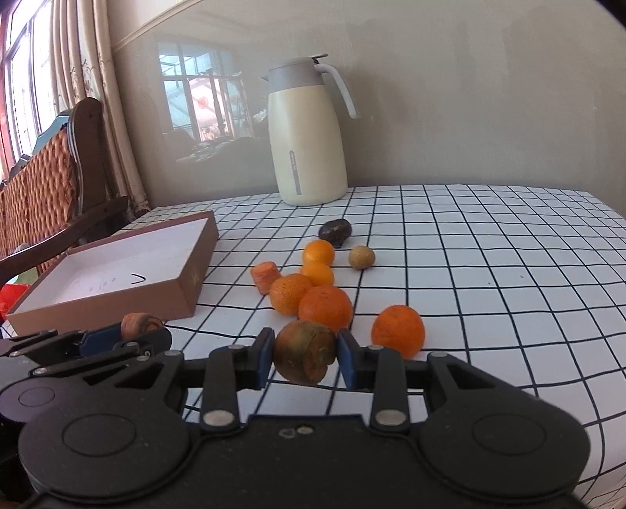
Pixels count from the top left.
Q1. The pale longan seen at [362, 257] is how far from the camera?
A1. Approx. 29.2 centimetres.

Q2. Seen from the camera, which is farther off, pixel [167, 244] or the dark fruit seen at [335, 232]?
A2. Pixel [167, 244].

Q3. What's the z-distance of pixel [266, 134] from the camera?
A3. Approx. 59.8 centimetres.

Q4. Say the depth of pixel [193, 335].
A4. Approx. 25.1 centimetres.

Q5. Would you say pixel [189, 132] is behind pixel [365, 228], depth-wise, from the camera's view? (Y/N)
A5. Y.

